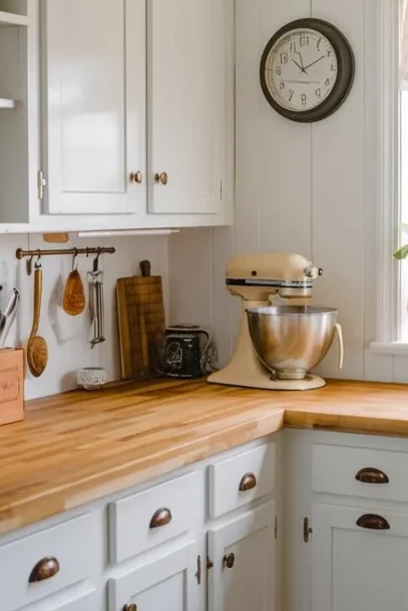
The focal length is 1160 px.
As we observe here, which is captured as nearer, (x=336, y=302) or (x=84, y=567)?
(x=84, y=567)

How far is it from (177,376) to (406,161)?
38.1 inches

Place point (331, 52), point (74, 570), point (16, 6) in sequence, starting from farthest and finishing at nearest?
1. point (331, 52)
2. point (16, 6)
3. point (74, 570)

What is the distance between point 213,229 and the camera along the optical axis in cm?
379

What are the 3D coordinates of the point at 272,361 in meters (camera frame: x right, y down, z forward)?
(0.20, 0.16, 3.39)

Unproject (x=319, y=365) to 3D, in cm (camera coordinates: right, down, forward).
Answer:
(36, 19, 363)

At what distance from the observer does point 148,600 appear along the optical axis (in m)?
2.49

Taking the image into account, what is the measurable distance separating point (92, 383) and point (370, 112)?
3.82 feet

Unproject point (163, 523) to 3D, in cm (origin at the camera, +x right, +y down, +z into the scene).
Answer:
(-9, 48, 253)

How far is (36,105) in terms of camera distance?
2.80m

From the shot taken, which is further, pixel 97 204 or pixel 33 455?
pixel 97 204

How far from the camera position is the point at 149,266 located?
376 cm

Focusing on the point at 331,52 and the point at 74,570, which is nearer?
the point at 74,570

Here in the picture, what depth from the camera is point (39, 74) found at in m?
2.80

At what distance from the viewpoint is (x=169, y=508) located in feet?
8.40

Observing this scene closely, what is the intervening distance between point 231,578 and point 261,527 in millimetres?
182

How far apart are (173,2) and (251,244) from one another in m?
0.82

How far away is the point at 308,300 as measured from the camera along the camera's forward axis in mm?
3461

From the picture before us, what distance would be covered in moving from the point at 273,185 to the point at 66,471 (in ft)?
5.40

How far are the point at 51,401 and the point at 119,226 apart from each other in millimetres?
518

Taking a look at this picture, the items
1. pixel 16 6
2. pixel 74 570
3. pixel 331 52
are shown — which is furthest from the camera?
pixel 331 52

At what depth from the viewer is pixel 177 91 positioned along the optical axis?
3.39 m

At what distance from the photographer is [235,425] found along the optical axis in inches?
109
